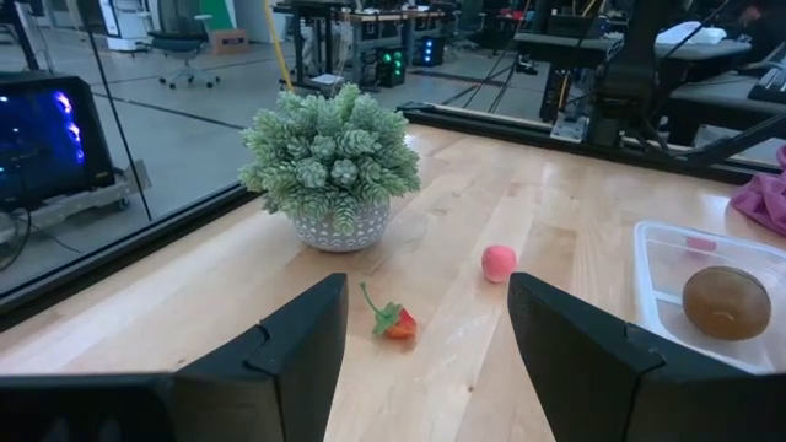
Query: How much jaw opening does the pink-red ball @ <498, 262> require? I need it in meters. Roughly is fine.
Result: about 0.03 m
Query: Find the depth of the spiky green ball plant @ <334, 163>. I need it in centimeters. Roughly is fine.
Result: about 31 cm
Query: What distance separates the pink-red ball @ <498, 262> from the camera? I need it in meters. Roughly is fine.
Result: about 0.34 m
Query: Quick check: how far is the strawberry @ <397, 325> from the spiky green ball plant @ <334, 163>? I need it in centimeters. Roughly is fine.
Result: about 13 cm
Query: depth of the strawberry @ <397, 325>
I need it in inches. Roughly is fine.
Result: about 11 in
